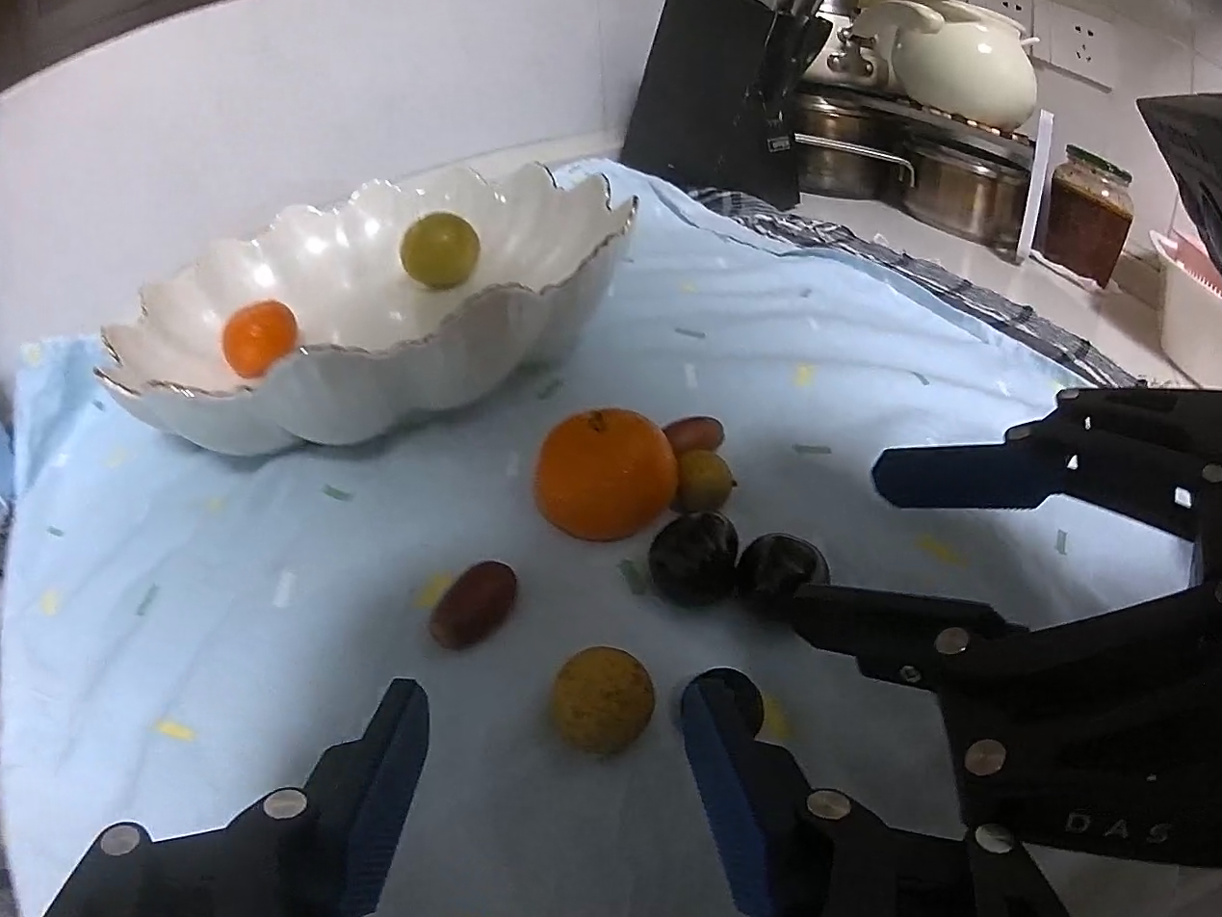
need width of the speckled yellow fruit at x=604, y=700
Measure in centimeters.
That'd be about 2.6 centimeters.
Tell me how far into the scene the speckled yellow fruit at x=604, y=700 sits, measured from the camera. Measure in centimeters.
13.9 centimeters.
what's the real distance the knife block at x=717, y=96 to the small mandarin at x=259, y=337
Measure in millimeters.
About 414 millimeters, straight-line.
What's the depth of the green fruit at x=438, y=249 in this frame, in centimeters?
Looks like 31.4 centimeters.
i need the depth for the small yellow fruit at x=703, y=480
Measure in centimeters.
Maybe 19.3 centimeters.
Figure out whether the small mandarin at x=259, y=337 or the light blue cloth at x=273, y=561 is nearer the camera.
Going with the light blue cloth.
